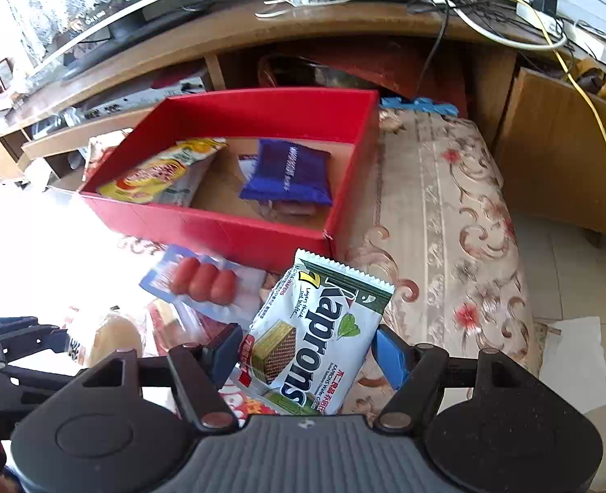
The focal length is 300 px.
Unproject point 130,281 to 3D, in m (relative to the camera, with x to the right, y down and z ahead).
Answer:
(-0.174, 0.034, 0.269)

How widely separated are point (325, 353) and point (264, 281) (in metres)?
0.130

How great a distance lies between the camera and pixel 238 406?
180 mm

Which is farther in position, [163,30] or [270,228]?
[163,30]

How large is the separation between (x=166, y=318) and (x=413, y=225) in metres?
0.221

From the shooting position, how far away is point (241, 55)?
1.260 ft

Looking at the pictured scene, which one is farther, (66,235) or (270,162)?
(66,235)

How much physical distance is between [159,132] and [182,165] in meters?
0.122

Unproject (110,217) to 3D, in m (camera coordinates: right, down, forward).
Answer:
(-0.206, -0.033, 0.277)

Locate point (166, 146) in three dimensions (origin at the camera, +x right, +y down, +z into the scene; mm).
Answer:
(-185, -137, 368)

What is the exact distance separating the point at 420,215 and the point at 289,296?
171mm

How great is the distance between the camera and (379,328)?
5.07 inches

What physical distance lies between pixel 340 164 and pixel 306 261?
0.612 feet

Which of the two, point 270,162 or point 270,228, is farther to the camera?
point 270,162

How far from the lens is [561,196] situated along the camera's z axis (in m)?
0.333

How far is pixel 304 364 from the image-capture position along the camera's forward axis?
0.124 metres

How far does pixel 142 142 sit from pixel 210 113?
0.095 meters

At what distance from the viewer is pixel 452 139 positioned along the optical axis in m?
0.296

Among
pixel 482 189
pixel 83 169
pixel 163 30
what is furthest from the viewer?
pixel 83 169

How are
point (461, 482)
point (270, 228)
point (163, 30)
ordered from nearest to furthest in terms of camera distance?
point (461, 482), point (270, 228), point (163, 30)

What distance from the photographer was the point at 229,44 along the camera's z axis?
0.993ft

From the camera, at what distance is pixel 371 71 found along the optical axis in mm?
367

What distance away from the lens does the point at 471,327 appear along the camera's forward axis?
19.7cm
